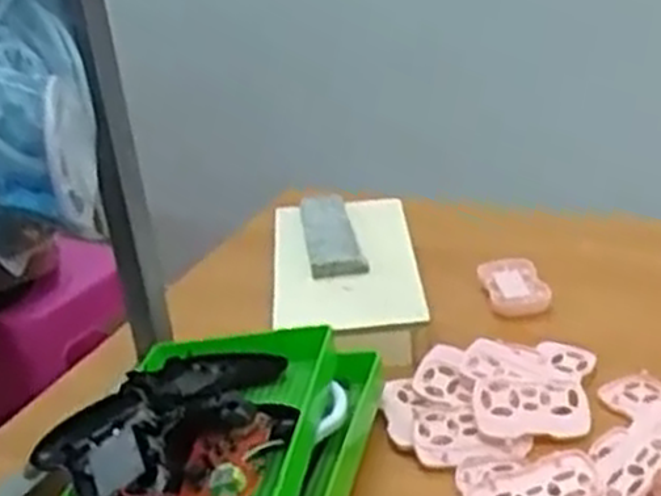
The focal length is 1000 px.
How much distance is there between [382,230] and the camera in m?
1.00

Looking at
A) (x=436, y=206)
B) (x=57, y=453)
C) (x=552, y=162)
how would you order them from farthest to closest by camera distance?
(x=552, y=162)
(x=436, y=206)
(x=57, y=453)

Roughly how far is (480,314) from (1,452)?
42.7cm

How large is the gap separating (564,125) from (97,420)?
977 millimetres

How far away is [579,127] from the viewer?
4.875 ft

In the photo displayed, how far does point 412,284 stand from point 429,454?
21.7 cm

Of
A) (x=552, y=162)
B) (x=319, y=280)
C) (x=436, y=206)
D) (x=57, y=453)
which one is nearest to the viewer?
(x=57, y=453)

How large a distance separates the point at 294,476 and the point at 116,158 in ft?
0.98

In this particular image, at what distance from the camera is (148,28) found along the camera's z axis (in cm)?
100.0

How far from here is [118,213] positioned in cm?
79.8

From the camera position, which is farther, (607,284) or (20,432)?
(607,284)

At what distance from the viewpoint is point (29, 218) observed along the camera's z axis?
70.9 cm

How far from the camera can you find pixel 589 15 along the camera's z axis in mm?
1389

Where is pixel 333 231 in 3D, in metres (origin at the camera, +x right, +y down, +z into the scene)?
(0.004, -0.015, 0.988)

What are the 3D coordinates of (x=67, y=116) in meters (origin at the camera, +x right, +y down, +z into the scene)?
(-0.173, -0.086, 0.681)

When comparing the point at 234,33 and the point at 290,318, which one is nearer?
the point at 290,318

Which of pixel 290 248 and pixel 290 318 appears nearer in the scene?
pixel 290 318

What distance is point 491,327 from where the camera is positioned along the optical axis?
35.26 inches

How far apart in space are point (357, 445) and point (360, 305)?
0.21m

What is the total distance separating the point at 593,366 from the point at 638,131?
2.825ft

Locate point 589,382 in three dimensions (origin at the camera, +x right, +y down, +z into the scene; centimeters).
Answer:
(21.4, 11.1, 80.8)

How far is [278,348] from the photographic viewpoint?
0.78 meters

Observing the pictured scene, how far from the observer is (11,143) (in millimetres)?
685
